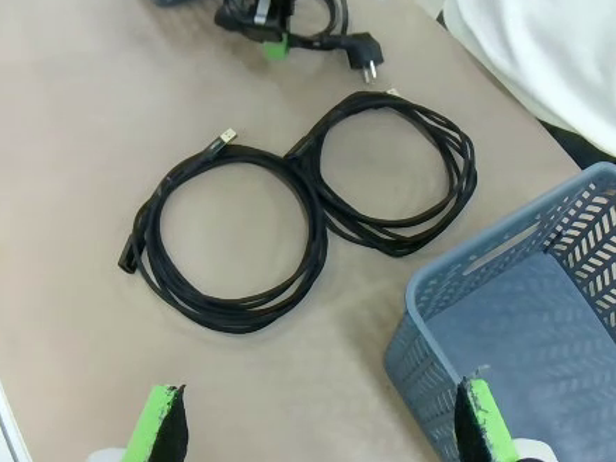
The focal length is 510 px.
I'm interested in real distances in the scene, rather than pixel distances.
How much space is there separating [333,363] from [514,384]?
6.07 inches

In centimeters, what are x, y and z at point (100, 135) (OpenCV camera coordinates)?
(-21.0, -9.8, 48.0)

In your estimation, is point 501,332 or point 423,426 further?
point 501,332

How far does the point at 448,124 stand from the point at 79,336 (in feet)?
1.308

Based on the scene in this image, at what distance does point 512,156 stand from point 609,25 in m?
0.181

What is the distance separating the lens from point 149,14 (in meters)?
0.572

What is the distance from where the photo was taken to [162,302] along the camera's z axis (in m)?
0.404

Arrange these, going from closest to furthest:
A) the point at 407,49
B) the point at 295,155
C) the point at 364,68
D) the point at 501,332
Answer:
the point at 501,332
the point at 295,155
the point at 364,68
the point at 407,49

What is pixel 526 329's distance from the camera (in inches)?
16.15

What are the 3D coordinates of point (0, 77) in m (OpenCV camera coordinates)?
(-0.370, -0.188, 0.516)

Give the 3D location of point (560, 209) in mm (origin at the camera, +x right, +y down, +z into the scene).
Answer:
(199, -18, 367)

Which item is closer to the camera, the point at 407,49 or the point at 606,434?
the point at 606,434

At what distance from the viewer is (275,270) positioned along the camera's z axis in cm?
42.5

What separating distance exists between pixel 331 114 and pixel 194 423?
30.9cm

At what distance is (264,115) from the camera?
1.650 ft

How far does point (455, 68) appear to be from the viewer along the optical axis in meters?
0.560

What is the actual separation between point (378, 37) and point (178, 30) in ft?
0.778

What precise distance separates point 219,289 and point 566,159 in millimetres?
393

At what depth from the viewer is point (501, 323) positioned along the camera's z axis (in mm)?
411

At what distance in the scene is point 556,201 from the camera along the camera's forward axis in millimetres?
339

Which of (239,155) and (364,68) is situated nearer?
(239,155)

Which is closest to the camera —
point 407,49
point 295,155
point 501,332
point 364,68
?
point 501,332

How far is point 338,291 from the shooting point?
1.376ft
